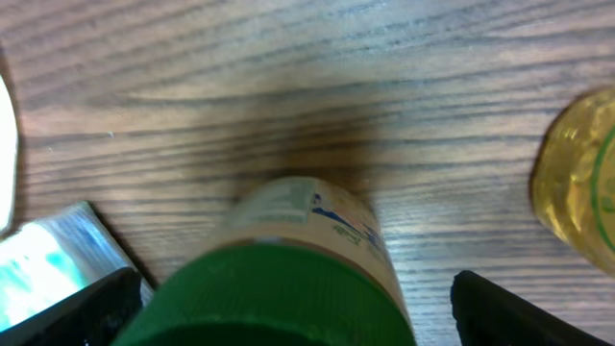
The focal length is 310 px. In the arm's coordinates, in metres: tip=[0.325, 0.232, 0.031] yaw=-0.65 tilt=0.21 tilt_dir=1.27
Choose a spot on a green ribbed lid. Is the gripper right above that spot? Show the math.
Green ribbed lid: at (261, 293)
Going straight down, the gripper lands at: (311, 233)
Offset right in the picture ≈ -0.004 m
Offset up in the picture ≈ 0.023 m, ignoring height (the point only appears below the landing spot because of the viewpoint)
Picture right, in the arm's axes = (cos(yaw), sin(yaw)) = (cos(-0.65), sin(-0.65)) = (0.796, -0.605)
Picture up, in the arm's axes = (-sin(yaw), cos(yaw)) = (0.605, 0.796)
Move = offset right · picture right + offset up · picture up = -0.004 · (0.796, -0.605) + 0.023 · (0.605, 0.796) = (0.011, 0.021) m
Goal = tip + move = (0.325, 0.232) + (0.011, 0.021) = (0.336, 0.253) m
Length of the move = √(0.011² + 0.021²) = 0.024 m
Lined up (within 0.02 m)? 0.024 ≥ 0.02, so no
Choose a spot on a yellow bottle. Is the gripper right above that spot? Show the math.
Yellow bottle: at (573, 182)
Going straight down, the gripper lands at: (311, 233)
Offset right in the picture ≈ 0.085 m
Offset up in the picture ≈ 0.030 m
Picture right, in the arm's axes = (cos(yaw), sin(yaw)) = (cos(-0.65), sin(-0.65)) = (0.796, -0.605)
Picture up, in the arm's axes = (-sin(yaw), cos(yaw)) = (0.605, 0.796)
Move = offset right · picture right + offset up · picture up = 0.085 · (0.796, -0.605) + 0.030 · (0.605, 0.796) = (0.086, -0.028) m
Goal = tip + move = (0.325, 0.232) + (0.086, -0.028) = (0.411, 0.204) m
Length of the move = √(0.086² + (-0.028)²) = 0.090 m
Lined up (within 0.02 m)? 0.090 ≥ 0.02, so no
